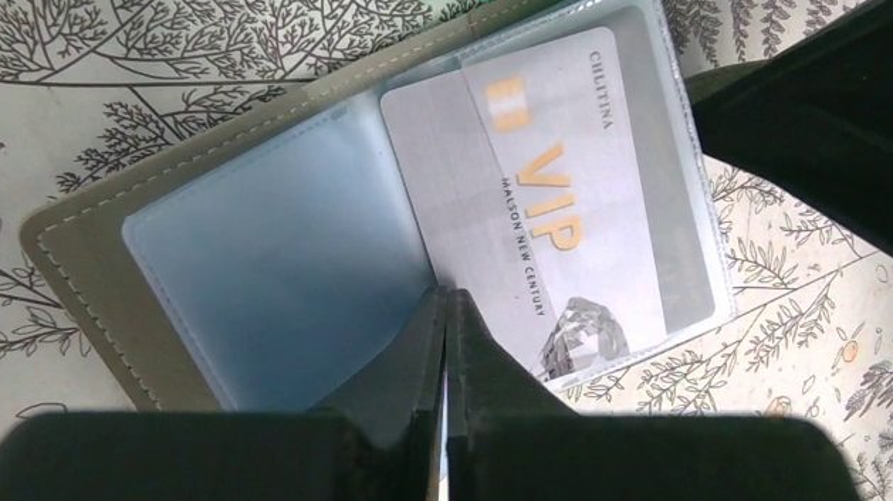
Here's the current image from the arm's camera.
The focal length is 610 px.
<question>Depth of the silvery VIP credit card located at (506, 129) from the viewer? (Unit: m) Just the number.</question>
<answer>0.144</answer>
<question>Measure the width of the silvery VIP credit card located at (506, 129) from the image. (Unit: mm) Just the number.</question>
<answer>56</answer>
